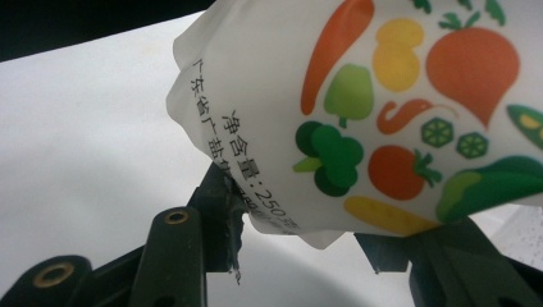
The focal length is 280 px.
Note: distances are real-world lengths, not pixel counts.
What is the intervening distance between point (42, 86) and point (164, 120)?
0.483ft

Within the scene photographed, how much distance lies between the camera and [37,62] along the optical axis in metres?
0.32

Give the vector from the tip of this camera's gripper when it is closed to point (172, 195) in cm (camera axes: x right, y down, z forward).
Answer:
(-7.5, 1.9, 7.4)

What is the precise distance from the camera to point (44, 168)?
0.20 m

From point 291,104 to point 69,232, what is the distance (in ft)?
0.55

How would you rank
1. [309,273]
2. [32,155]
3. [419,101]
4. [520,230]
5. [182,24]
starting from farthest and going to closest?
[182,24] > [32,155] > [520,230] > [309,273] > [419,101]

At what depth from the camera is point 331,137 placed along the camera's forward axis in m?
0.06

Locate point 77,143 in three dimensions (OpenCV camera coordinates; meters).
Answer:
(-0.154, -0.008, 0.220)

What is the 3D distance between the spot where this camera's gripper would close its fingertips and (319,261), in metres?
0.07

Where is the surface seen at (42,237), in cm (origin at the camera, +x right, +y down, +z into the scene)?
(-13.2, 4.8, 15.9)

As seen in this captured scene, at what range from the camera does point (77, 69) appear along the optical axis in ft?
1.03

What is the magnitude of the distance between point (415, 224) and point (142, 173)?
18.5 centimetres

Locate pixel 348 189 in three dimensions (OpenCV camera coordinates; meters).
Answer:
(0.019, 0.009, 0.066)

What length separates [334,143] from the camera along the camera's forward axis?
0.06 meters

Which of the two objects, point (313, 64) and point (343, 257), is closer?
point (313, 64)

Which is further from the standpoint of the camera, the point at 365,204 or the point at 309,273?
the point at 309,273

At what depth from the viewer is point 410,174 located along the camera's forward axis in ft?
0.19

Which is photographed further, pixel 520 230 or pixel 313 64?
pixel 520 230

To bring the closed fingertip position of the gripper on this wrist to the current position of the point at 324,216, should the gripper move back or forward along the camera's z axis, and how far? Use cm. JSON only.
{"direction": "back", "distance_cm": 3.8}

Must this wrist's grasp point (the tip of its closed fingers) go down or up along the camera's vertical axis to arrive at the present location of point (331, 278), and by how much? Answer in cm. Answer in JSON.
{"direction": "down", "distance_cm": 5.8}

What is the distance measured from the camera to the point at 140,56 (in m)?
0.35

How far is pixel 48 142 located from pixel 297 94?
24.2cm

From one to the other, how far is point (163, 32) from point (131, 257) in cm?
42.5

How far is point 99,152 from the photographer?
21.4 cm

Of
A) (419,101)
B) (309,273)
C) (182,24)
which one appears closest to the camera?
(419,101)

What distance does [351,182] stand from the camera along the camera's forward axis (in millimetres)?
65

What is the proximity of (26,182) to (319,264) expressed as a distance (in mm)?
202
